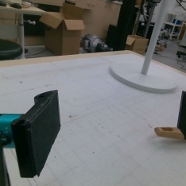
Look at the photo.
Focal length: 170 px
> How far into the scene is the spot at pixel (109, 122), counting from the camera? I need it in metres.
0.304 m.
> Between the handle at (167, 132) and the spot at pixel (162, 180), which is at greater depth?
The handle at (167, 132).
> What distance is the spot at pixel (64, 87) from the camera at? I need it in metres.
0.393 m.
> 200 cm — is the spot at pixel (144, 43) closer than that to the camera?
No.
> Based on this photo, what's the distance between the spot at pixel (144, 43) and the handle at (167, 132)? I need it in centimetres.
274.3 cm.
